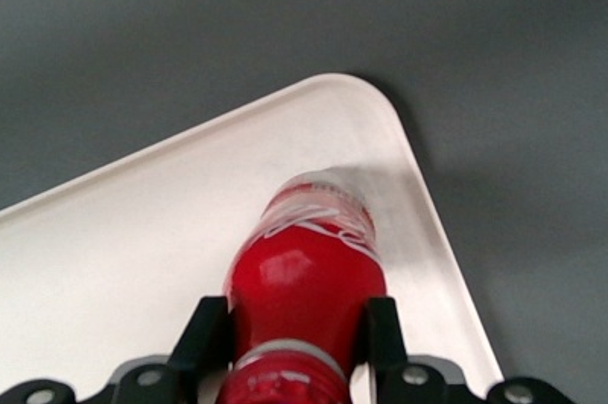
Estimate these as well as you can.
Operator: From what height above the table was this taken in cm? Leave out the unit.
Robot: 29.2
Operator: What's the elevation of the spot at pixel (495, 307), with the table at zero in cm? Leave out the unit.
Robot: 0.0
